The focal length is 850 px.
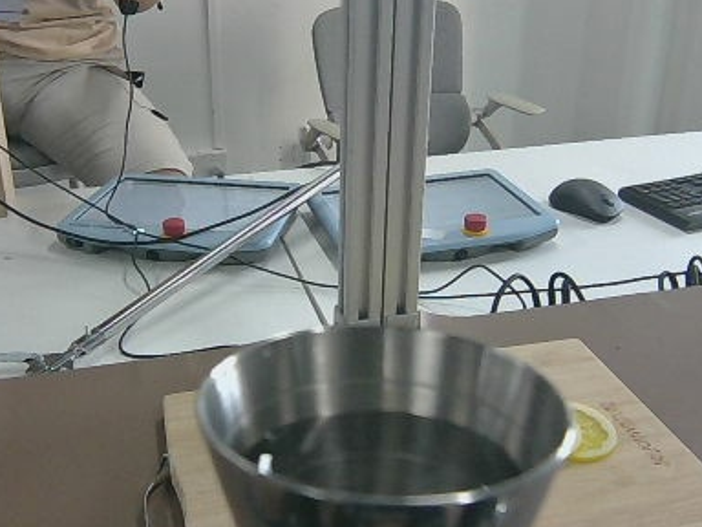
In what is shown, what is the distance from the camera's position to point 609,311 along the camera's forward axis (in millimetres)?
766

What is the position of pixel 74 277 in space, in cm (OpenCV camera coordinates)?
(-34.3, 1.7, 103.7)

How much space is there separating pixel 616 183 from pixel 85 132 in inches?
35.17

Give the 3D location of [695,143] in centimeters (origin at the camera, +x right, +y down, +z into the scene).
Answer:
(60.8, -21.3, 153.3)

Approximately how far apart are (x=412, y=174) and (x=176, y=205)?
0.59 meters

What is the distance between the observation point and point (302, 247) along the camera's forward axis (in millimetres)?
1119

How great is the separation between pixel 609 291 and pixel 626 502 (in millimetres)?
528

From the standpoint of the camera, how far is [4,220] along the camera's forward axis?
3.907 feet

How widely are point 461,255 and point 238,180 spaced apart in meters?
0.37

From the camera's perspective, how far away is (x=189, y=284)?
1.02m

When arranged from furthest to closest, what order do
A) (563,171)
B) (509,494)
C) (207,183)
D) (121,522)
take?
1. (563,171)
2. (207,183)
3. (121,522)
4. (509,494)

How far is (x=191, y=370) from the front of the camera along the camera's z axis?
0.67m

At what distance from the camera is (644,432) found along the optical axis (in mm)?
584

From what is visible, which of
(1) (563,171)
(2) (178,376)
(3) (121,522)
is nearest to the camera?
(3) (121,522)

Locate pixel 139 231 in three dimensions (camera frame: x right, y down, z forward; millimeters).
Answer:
(-272, -41, 1083)

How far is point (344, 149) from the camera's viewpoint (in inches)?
25.18

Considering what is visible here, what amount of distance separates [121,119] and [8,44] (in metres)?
0.28

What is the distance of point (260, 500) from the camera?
22.4 cm

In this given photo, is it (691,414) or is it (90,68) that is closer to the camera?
(691,414)

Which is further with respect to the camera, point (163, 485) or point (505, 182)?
point (505, 182)

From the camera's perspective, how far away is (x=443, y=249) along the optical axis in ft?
3.51

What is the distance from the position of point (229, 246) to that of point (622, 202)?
1.966ft

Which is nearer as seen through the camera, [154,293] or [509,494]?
[509,494]
